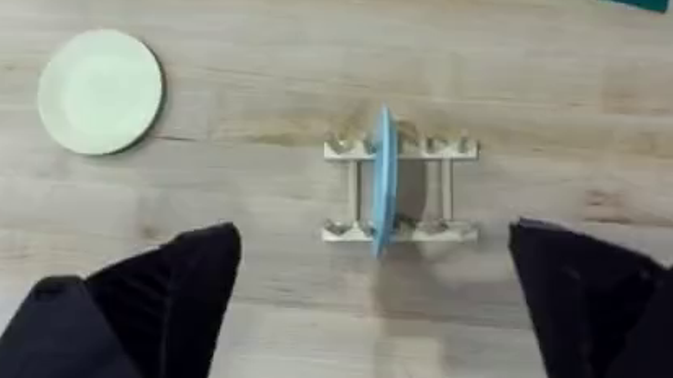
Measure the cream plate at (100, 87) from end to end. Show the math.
Real span: about 11.8 cm
Edges: (38, 92), (162, 92)
Apparent span = 162 - 38 = 124 px
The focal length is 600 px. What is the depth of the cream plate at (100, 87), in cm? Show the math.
Distance from the camera = focal length * real span / apparent span = 600 * 11.8 / 124 = 57.1 cm
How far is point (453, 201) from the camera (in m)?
0.496
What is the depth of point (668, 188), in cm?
48.1
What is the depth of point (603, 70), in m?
0.499
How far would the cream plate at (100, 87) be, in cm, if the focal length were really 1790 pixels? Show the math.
Distance from the camera = focal length * real span / apparent span = 1790 * 11.8 / 124 = 170.3 cm
